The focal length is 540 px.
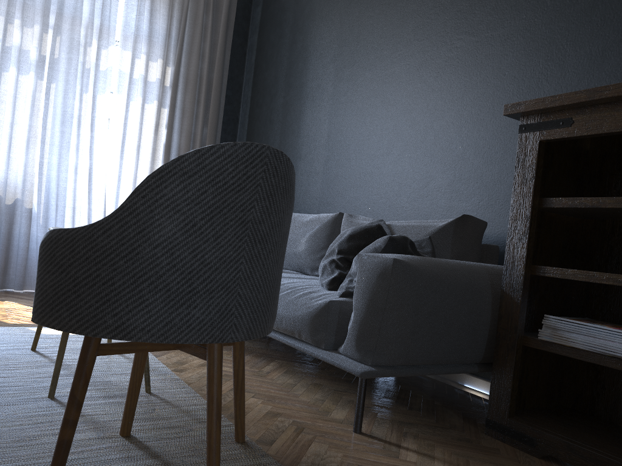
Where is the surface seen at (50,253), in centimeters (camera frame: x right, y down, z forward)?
(-57, 3, 118)

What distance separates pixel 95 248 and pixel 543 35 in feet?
6.95

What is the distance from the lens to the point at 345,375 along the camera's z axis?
2.54m

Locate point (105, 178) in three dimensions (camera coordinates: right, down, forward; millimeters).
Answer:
(-1641, -509, 4311)

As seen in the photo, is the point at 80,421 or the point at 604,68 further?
the point at 604,68

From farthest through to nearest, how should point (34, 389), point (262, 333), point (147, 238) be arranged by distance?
point (34, 389) > point (262, 333) > point (147, 238)

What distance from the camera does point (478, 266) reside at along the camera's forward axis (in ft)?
6.66

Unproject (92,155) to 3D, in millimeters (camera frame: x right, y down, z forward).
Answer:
(-1705, -675, 4195)

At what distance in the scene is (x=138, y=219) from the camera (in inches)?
44.2

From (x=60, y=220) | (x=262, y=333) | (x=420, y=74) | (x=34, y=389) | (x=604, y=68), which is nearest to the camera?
(x=262, y=333)

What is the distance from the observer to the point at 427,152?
9.50ft

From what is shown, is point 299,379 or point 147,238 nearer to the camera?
point 147,238

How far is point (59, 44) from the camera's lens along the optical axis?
4.06m

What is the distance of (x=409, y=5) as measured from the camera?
314 cm

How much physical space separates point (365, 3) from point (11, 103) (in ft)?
8.69

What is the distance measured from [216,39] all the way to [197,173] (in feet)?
13.2

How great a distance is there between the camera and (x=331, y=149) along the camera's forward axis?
370 centimetres

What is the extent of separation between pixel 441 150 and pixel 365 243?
35.5 inches

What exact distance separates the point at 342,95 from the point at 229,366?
205 centimetres

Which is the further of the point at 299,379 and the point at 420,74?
the point at 420,74

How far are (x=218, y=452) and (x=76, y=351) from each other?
144cm

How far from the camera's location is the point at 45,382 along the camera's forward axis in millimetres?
1915

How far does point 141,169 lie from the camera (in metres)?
4.43
